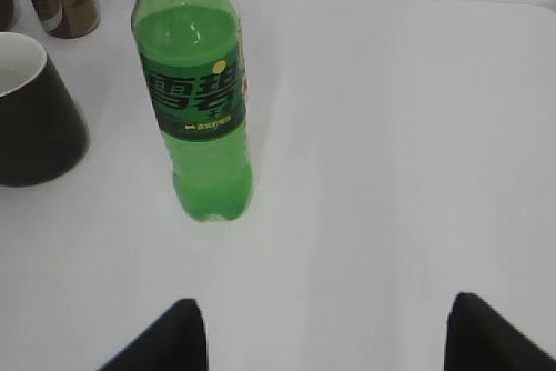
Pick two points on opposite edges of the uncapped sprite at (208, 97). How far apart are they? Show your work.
Physical span: about 5.6 cm
Edge pixels: (152, 104), (246, 93)
Span in the image = sqrt((246 - 152)^2 + (104 - 93)^2) = 95 px
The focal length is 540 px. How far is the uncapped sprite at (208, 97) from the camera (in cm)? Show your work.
Depth = focal length * physical span / span in the image = 540 * 5.6 / 95 = 31.8 cm
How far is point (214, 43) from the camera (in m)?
0.29
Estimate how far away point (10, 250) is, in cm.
39.9
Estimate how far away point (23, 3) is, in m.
0.59
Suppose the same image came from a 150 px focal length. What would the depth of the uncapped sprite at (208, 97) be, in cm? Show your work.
Depth = focal length * physical span / span in the image = 150 * 5.6 / 95 = 8.8 cm
